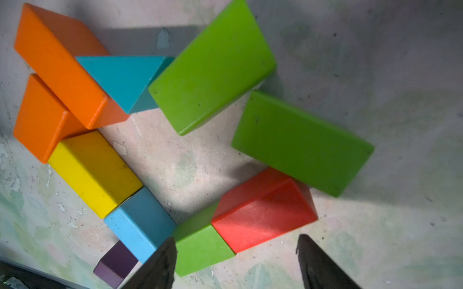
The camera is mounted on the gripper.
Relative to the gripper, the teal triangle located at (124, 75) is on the left.
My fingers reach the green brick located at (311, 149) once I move 37 millimeters to the right, 52 millimeters up and 7 millimeters forward.
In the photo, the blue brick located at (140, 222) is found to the left of the gripper.
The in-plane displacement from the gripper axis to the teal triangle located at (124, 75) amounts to 58 millimeters to the left and 81 millimeters up.
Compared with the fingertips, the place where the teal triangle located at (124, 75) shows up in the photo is higher.
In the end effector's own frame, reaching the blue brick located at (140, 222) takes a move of 75 millimeters to the left, 22 millimeters down and 30 millimeters forward.
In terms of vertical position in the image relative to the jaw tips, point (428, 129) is further up.
